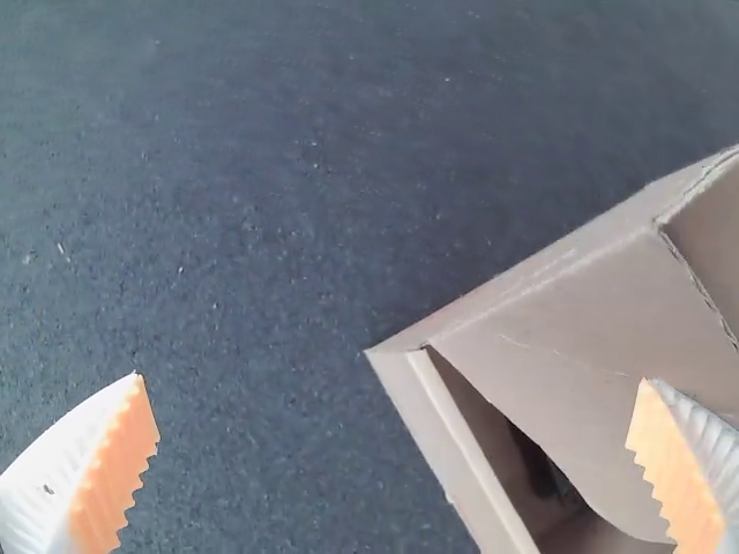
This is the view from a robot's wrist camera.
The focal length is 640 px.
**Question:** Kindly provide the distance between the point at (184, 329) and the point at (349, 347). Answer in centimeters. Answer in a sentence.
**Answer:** They're about 7.3 centimeters apart.

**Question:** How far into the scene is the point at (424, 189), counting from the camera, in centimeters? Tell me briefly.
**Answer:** Around 29.0 centimeters.

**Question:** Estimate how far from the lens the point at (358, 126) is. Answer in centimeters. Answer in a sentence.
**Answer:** That's 28.7 centimeters.

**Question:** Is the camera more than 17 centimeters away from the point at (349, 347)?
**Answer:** yes

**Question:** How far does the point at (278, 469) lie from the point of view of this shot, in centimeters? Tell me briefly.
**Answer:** 26.5 centimeters or so.

